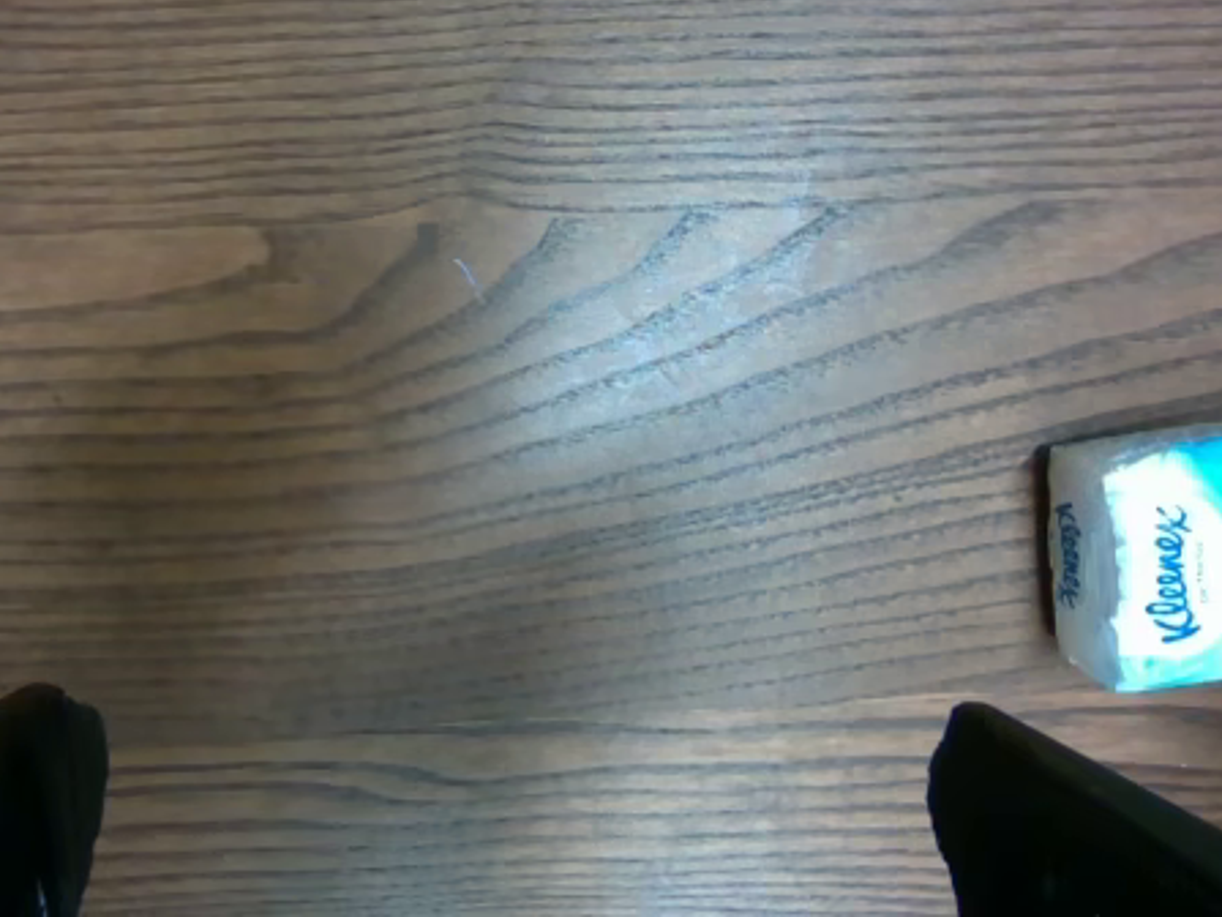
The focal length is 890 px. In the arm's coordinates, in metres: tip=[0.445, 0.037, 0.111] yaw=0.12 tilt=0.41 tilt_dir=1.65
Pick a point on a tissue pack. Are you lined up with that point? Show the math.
Tissue pack: pixel (1209, 517)
Spot straight below the gripper: (495, 547)
Gap right in the image: about 0.150 m
Gap up in the image: about 0.012 m
Image right, in the arm's axes = (cos(yaw), sin(yaw)) = (cos(0.12), sin(0.12)) = (0.993, 0.120)
Image up, in the arm's axes = (-sin(yaw), cos(yaw)) = (-0.120, 0.993)
Move = gap right * image right + gap up * image up = 0.150 * (0.993, 0.120) + 0.012 * (-0.120, 0.993) = (0.148, 0.030) m
Goal = tip + move = (0.445, 0.037) + (0.148, 0.030) = (0.593, 0.067) m
Distance to move = sqrt(0.148^2 + 0.030^2) = 0.151 m
Lined up (within 0.02 m)? 0.151 >= 0.02, so no
